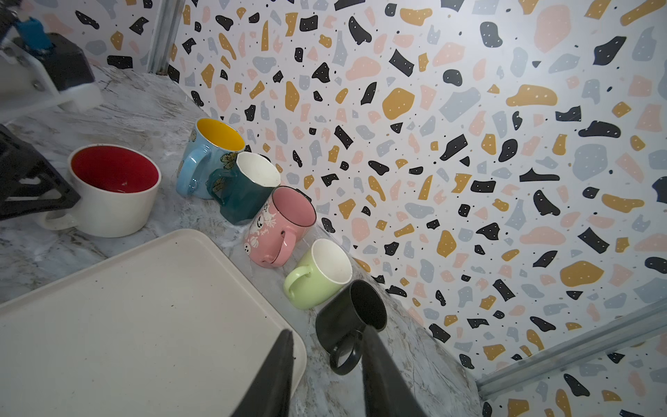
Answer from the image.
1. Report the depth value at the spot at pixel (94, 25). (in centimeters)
51cm.
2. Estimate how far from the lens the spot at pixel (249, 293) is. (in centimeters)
37cm.
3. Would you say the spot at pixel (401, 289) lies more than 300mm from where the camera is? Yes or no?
Yes.
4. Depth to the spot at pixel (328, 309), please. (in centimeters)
39cm.
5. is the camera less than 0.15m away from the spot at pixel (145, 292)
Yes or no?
No.
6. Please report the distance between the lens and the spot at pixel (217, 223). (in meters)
0.42m.
